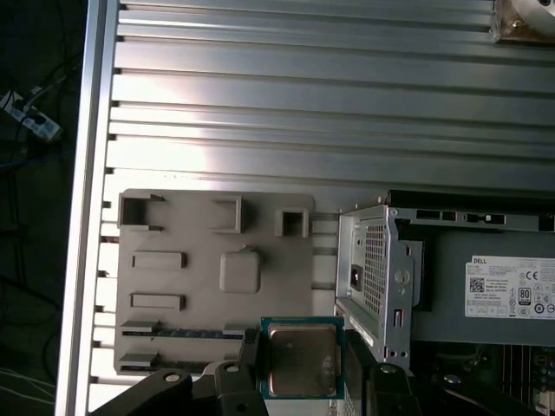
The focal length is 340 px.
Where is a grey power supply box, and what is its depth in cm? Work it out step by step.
Position in the image: (436, 268)
Endpoints: (445, 195), (445, 341)
Span in the image = 341 - 195 = 146 px
True span ≈ 10.1 cm
Depth = focal length * true span / span in the image = 340 * 10.1 / 146 = 23.5 cm
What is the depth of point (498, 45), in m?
0.413
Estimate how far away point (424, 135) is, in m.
0.406
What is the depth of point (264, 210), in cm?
39.1
